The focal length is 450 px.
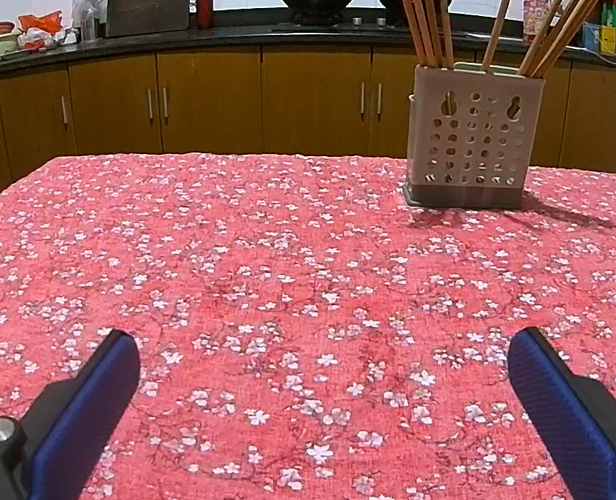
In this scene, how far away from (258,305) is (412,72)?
1.365 metres

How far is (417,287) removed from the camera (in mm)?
320

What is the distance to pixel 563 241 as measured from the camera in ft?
1.229

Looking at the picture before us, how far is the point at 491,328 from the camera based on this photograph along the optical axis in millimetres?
275

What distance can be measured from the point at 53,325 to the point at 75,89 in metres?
1.523

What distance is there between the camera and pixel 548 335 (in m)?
0.264

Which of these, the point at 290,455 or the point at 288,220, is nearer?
the point at 290,455

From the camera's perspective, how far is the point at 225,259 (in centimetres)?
35.3

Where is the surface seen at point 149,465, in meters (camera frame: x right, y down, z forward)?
(-0.075, 0.103, 0.186)

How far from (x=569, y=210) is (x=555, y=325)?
0.746 ft

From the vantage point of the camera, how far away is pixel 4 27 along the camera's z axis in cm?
162.6

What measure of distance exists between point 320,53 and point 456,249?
4.052 ft

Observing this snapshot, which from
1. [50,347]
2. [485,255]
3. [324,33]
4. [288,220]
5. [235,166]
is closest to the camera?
[50,347]

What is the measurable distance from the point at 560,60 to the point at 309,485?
5.680ft

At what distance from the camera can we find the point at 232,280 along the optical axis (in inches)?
12.91

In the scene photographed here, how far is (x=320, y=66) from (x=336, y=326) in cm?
132.8

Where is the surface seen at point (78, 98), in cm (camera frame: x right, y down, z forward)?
(-87.8, -55.5, 147.1)

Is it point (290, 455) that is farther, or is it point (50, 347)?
point (50, 347)

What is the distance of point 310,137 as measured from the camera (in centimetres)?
155.7

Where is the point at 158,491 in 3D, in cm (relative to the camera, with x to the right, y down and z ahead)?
(-6.8, 11.0, 17.4)

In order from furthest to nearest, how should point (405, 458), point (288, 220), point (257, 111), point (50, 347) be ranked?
point (257, 111)
point (288, 220)
point (50, 347)
point (405, 458)

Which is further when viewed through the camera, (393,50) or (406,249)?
(393,50)

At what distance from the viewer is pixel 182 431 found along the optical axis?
207mm
